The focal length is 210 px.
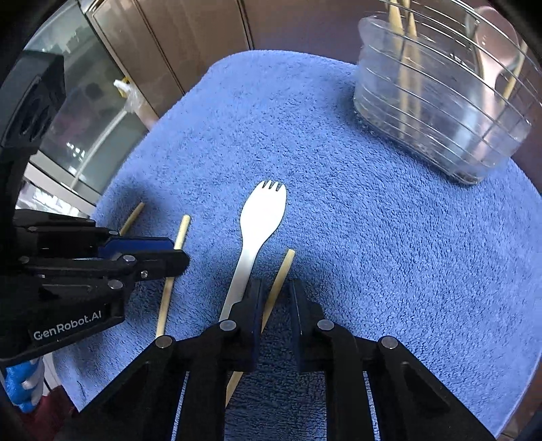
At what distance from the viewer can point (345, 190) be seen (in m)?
0.135

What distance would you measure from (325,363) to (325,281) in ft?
0.198

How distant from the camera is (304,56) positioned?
7.71 inches

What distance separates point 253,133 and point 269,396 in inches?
7.69

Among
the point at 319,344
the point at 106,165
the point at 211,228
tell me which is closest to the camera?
the point at 319,344

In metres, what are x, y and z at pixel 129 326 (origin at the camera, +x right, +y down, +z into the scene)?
(-0.118, 0.077, 0.125)

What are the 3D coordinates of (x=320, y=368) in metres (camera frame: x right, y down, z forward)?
(0.016, 0.049, 0.063)

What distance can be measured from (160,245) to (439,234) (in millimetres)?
197

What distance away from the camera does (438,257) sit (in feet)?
0.363

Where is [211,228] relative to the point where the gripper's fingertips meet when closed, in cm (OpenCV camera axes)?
(-4.6, -3.9, 1.1)

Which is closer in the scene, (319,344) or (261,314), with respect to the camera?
(319,344)

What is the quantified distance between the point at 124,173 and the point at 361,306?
0.249m

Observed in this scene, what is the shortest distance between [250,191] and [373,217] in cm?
8.6

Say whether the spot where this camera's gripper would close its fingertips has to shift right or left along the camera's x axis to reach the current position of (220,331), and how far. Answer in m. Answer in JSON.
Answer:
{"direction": "left", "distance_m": 0.023}

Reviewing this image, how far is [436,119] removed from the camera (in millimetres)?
94

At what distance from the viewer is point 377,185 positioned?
0.133 m

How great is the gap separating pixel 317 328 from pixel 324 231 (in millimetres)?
66

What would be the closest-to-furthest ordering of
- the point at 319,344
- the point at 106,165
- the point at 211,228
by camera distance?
the point at 319,344 < the point at 211,228 < the point at 106,165

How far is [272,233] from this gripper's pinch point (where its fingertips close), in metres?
0.035

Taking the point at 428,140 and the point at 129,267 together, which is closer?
the point at 129,267

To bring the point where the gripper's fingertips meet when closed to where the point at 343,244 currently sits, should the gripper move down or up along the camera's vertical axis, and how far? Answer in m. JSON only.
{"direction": "up", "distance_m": 0.029}

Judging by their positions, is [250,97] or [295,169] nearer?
[295,169]

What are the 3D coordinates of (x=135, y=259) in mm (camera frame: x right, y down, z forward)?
(-77, 15, 96)

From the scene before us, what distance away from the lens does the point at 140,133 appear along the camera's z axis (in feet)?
2.508

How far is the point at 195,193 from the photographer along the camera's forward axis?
15.2 centimetres

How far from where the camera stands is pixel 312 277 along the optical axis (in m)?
0.121

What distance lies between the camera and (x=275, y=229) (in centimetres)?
13.1
